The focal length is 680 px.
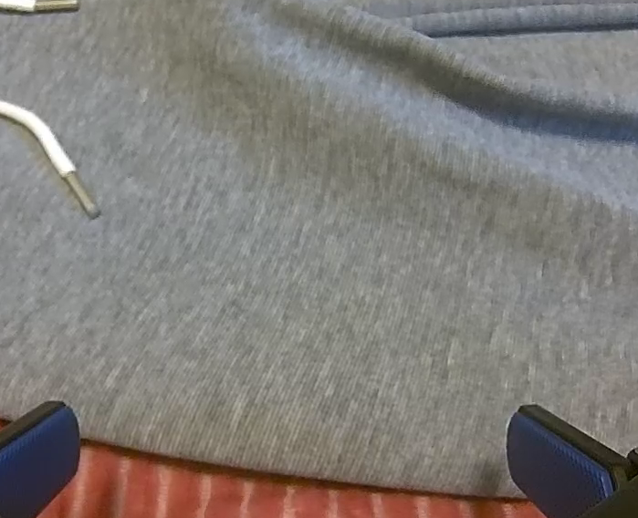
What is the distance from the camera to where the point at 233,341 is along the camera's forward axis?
0.674 feet

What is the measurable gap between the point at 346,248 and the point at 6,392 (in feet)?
0.388

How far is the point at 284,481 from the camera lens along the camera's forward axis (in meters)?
0.186

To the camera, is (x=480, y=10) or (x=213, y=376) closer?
(x=213, y=376)

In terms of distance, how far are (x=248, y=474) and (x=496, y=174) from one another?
5.13 inches

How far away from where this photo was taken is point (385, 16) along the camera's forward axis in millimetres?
292

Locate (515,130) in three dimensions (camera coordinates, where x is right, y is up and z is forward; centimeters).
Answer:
(7.6, 4.9, 25.2)

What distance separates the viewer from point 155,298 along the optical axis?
0.214 m

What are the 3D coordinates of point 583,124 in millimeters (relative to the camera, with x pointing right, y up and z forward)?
(103, 52, 248)

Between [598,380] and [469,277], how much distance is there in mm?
53

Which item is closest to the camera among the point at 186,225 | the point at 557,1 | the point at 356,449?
the point at 356,449

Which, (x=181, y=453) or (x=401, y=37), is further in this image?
(x=401, y=37)

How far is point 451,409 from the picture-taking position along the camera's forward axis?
191 millimetres

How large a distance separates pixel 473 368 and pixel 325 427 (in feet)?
0.154

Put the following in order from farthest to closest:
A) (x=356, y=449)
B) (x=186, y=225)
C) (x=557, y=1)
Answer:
(x=557, y=1), (x=186, y=225), (x=356, y=449)

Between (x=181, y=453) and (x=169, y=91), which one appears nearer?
(x=181, y=453)

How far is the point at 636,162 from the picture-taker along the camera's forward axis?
0.797ft

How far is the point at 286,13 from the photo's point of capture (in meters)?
0.268

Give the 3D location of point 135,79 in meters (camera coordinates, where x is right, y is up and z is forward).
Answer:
(-0.076, 0.074, 0.269)

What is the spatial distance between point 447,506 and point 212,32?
203mm

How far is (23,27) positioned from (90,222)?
13.2 centimetres

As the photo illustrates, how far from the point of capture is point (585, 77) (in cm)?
26.3

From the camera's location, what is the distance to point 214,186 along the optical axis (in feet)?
0.786
